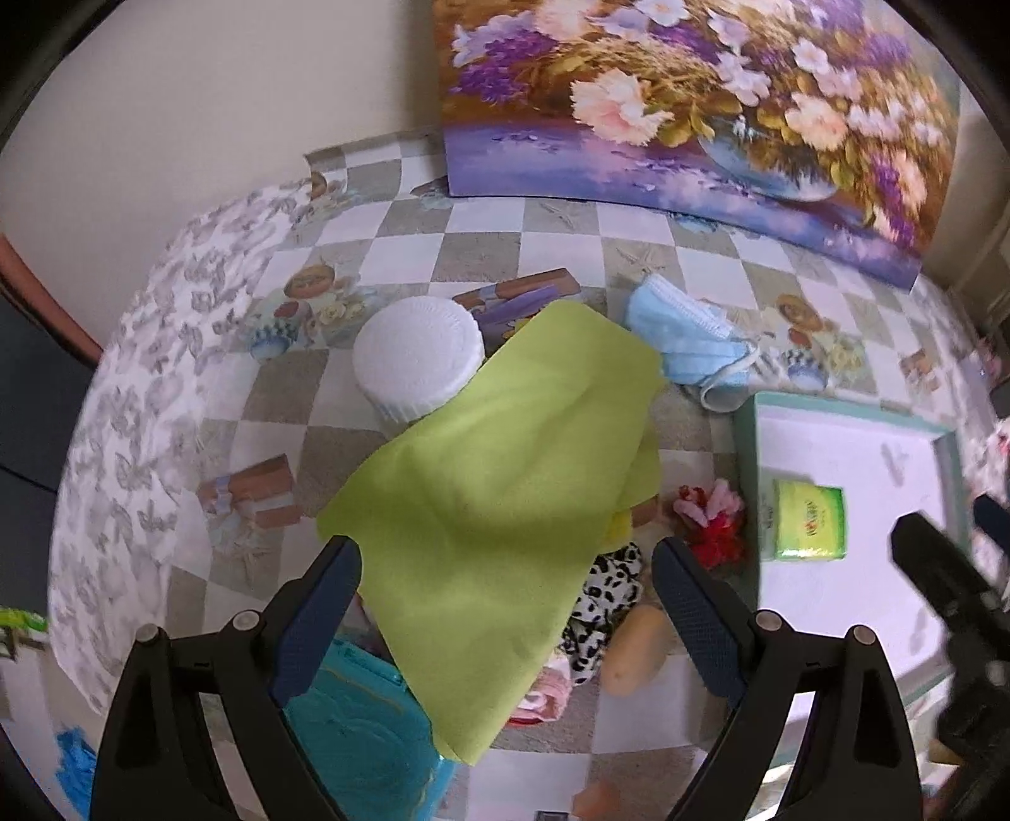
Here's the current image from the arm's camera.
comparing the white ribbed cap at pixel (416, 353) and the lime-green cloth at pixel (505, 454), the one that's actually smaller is the white ribbed cap.
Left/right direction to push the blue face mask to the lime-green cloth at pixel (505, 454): left.
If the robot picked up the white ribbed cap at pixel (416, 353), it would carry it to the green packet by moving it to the right in the frame.
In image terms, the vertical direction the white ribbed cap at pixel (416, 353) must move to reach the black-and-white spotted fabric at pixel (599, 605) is down.
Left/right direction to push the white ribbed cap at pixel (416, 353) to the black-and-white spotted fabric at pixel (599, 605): right.
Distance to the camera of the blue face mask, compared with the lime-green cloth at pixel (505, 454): farther.
